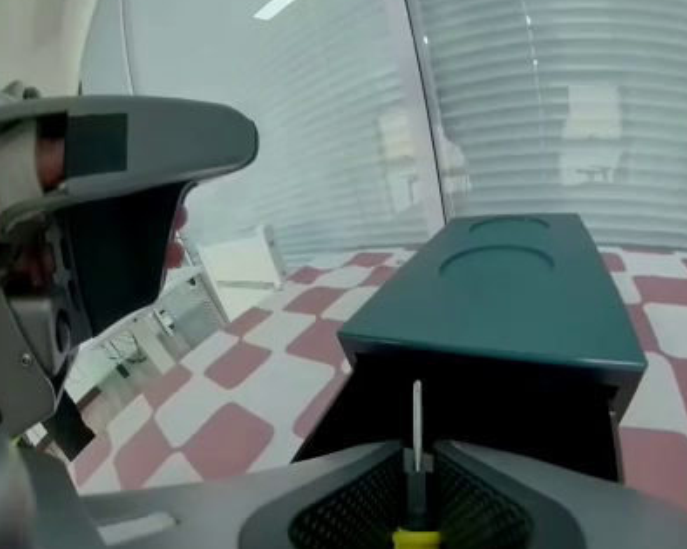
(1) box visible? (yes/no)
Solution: Yes
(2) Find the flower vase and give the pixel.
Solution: The camera can't see the flower vase from here.
